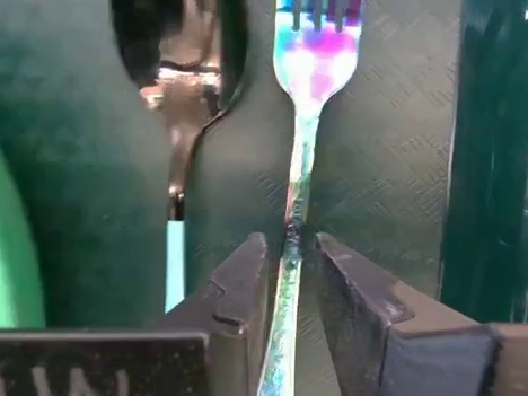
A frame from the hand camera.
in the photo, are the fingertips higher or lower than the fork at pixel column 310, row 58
Lower.

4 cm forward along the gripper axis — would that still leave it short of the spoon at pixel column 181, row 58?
Nope.

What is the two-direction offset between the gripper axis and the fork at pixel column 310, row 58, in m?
0.003 m right, then 0.055 m up.

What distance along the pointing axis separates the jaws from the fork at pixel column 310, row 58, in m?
About 0.017 m.

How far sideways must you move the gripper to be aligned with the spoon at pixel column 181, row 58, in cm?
3.5 cm left.

